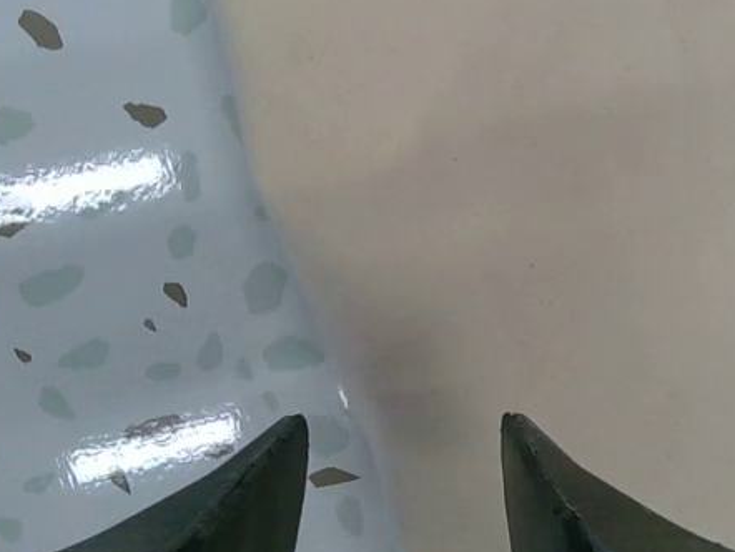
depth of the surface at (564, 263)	19 centimetres
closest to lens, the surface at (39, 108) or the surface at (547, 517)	The surface at (547, 517)
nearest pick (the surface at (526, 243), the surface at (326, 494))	The surface at (526, 243)
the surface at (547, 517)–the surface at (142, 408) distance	18 centimetres
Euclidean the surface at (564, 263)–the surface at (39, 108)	17 centimetres
